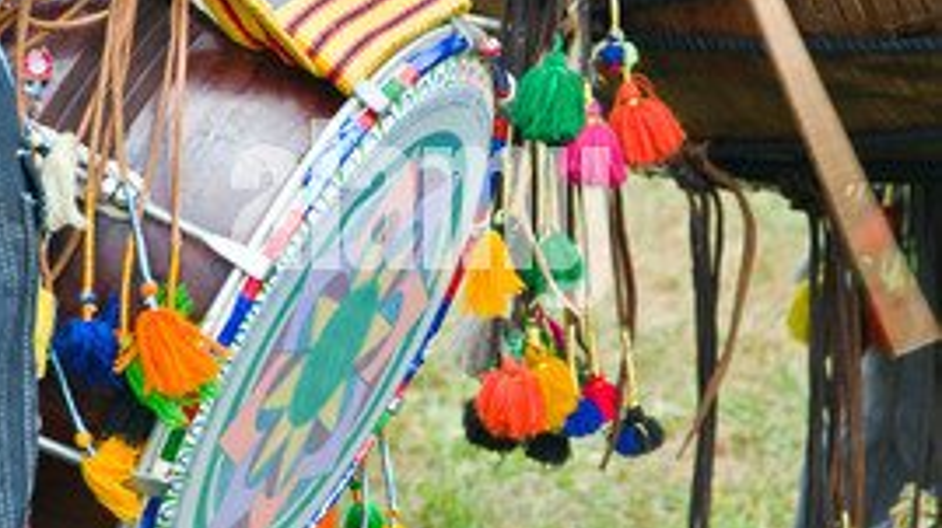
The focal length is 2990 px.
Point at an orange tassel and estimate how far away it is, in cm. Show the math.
Position in the image: (173, 351)
Opposite edges: (141, 312), (204, 386)
Span in the image = √((204 − 141)² + (386 − 312)²) = 97 px
Real span ≈ 4.5 cm
Depth = focal length × real span ÷ span in the image = 2990 × 4.5 ÷ 97 = 138.7 cm
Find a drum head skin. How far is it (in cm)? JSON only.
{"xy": [323, 330], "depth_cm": 150.4}
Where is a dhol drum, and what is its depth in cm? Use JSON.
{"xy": [253, 236], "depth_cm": 143.5}
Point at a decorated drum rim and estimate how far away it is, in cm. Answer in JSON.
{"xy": [253, 295], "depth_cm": 142.7}
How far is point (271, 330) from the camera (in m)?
1.46
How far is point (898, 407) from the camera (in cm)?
193.4
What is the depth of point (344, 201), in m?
1.47
